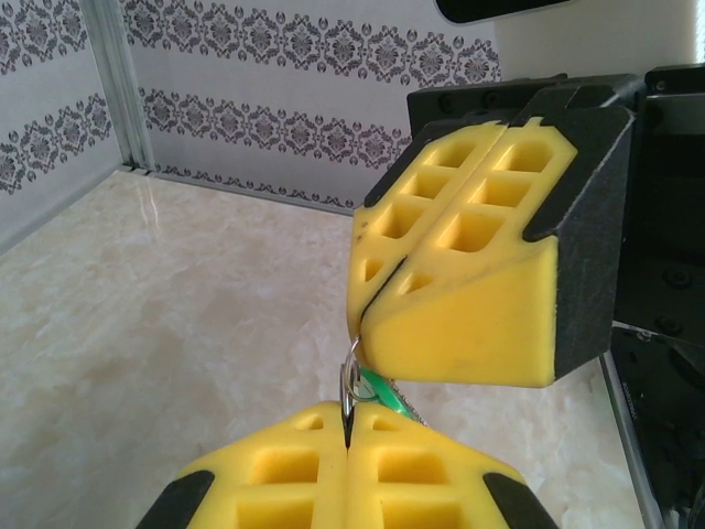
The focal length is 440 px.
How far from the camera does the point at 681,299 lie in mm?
112

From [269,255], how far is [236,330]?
0.13m

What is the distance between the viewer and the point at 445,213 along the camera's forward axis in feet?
0.30

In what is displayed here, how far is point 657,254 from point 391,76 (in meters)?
0.54

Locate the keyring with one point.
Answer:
(350, 378)

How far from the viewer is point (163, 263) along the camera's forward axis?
0.53m

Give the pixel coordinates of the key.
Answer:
[382,393]

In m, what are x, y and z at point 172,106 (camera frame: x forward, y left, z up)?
(0.699, 0.281, 0.263)

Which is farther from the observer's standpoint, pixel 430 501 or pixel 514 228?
pixel 514 228

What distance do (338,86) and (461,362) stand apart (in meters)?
0.60

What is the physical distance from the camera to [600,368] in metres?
0.45

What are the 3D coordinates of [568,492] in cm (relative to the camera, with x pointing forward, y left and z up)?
(35.1, -18.3, -18.3)

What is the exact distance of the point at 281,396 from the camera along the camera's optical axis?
40.2 centimetres

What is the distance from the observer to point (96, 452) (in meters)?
0.35

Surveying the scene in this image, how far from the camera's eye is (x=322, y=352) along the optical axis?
1.459 feet

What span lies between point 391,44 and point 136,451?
54.5 centimetres

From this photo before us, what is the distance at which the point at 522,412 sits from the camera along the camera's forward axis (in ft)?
1.33

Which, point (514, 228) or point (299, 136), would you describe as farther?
point (299, 136)

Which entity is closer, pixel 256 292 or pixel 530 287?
pixel 530 287
